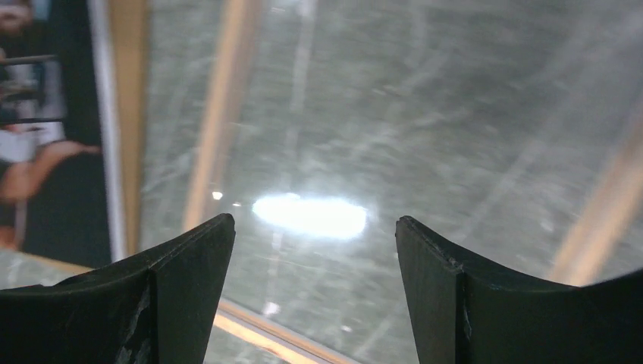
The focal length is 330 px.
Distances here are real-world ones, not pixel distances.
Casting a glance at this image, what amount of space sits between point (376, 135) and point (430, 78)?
0.06 metres

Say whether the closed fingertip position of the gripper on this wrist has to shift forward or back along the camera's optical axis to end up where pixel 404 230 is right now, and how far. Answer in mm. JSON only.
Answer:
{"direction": "back", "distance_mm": 18}

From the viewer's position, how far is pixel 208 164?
329 mm

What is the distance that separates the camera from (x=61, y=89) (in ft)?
1.17

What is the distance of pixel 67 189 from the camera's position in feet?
1.26

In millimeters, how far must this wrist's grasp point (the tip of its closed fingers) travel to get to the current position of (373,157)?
147

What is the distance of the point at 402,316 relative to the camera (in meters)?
0.31

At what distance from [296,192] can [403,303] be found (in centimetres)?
14.3

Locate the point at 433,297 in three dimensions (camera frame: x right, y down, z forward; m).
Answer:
(0.031, 0.034, 0.096)

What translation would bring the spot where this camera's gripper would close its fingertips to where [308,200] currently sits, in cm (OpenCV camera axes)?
(-1.1, 0.0, 15.9)

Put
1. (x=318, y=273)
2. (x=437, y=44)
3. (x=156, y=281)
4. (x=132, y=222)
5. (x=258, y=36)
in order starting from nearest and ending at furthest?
(x=156, y=281) < (x=437, y=44) < (x=258, y=36) < (x=318, y=273) < (x=132, y=222)

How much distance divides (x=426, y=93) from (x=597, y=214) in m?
0.16

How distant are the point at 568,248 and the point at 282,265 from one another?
0.815 ft

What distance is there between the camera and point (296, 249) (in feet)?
1.06

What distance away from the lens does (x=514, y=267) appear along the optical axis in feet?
0.89

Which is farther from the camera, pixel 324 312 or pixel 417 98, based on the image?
pixel 324 312

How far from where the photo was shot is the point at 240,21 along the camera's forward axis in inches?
11.44

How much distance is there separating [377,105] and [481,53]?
0.282 feet

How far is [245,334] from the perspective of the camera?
352mm

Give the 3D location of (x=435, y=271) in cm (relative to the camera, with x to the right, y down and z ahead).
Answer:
(3.1, 2.6, 9.5)

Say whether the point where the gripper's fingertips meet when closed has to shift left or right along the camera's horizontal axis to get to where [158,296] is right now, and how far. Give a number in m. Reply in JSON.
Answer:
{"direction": "left", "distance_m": 0.038}

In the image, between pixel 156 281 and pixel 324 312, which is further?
pixel 324 312

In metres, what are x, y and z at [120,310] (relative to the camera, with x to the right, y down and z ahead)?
(-0.044, 0.027, 0.069)

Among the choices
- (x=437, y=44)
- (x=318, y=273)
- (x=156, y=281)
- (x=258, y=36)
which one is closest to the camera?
(x=156, y=281)

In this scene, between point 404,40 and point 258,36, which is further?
point 258,36

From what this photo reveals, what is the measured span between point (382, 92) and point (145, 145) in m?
0.25

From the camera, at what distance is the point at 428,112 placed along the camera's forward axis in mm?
265
